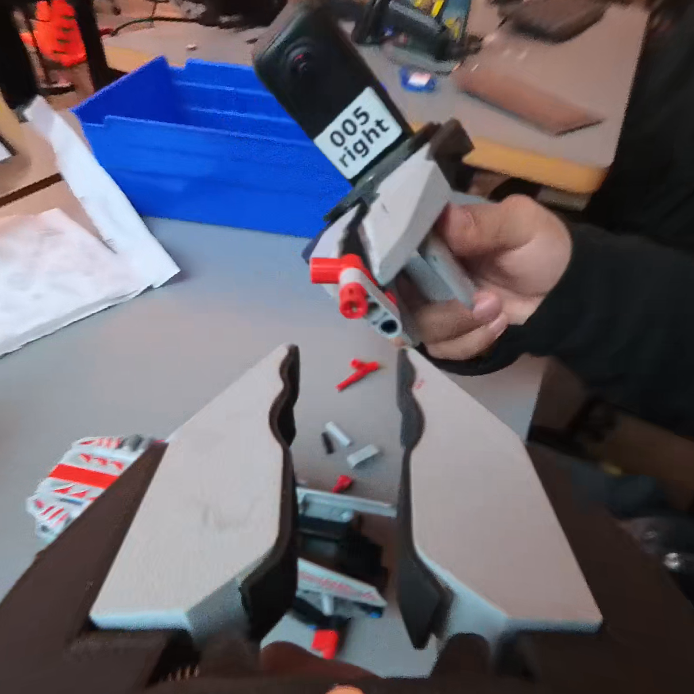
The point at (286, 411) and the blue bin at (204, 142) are 41 cm apart.
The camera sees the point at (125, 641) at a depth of 6 cm.
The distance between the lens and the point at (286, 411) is 11 cm.
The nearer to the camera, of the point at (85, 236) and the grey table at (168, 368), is the grey table at (168, 368).
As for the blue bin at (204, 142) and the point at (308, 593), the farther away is the blue bin at (204, 142).
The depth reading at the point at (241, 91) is 62 cm.
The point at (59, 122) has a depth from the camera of 49 cm.
